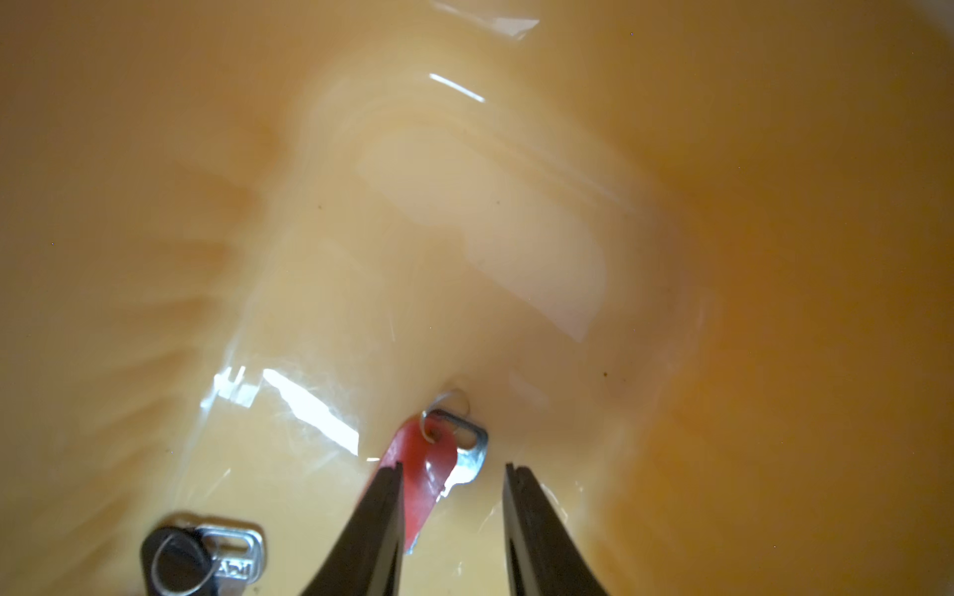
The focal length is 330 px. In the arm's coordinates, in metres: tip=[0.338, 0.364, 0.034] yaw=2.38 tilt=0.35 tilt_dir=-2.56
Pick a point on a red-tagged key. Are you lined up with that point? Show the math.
Red-tagged key: at (429, 460)
Where the gripper would land: (460, 461)
Error right in the image ~ -0.010 m
Error up in the image ~ 0.003 m
Image right, in the arm's axes = (cos(yaw), sin(yaw)) = (cos(2.38), sin(2.38)) = (-0.724, 0.690)
Image up, in the arm's axes = (-sin(yaw), cos(yaw)) = (-0.690, -0.724)
Move = error right * image right + error up * image up = -0.010 * (-0.724, 0.690) + 0.003 * (-0.690, -0.724) = (0.005, -0.009) m
New position = tip + move = (0.338, 0.364) + (0.005, -0.009) = (0.343, 0.355) m
Length of the move = sqrt(0.005**2 + (-0.009)**2) = 0.010 m
Lined up (within 0.02 m)? 0.010 < 0.02, so yes
